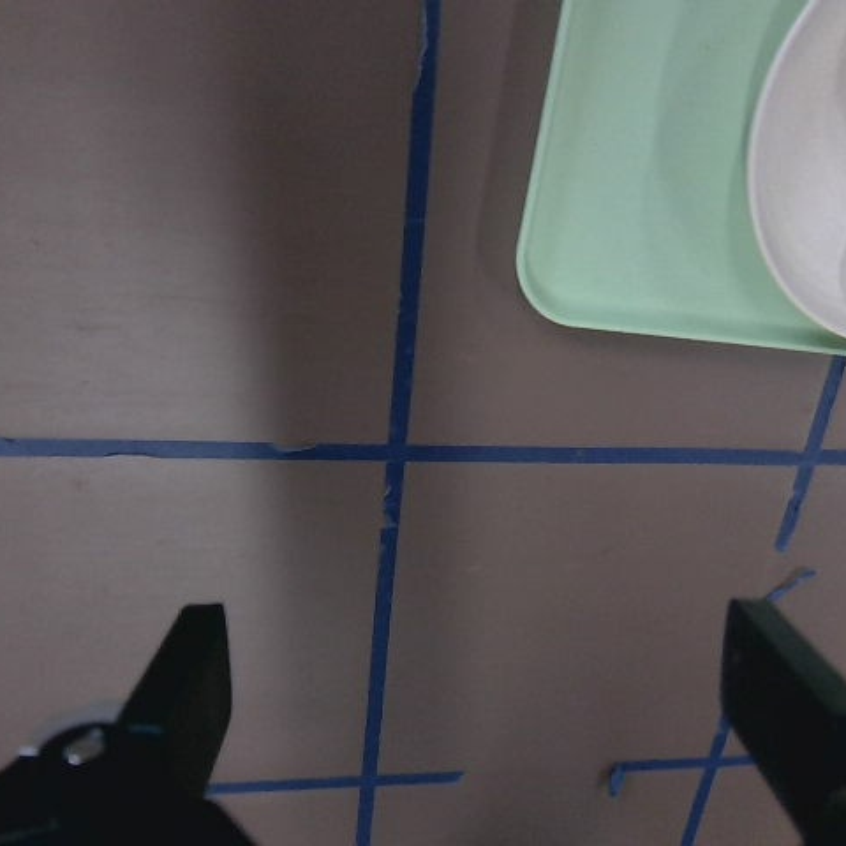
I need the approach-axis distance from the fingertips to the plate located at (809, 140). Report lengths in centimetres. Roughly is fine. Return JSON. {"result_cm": 27}
